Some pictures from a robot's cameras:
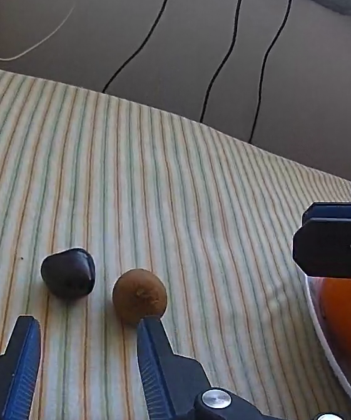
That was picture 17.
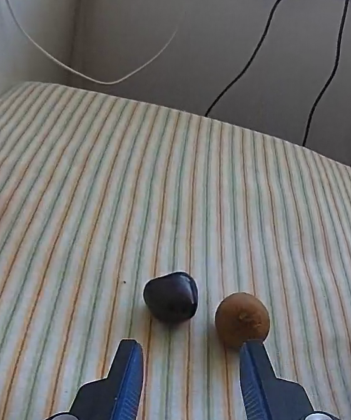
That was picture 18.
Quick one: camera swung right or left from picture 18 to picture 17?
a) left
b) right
b) right
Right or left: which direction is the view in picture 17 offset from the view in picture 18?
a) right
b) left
a) right
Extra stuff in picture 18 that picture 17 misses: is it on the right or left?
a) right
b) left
b) left
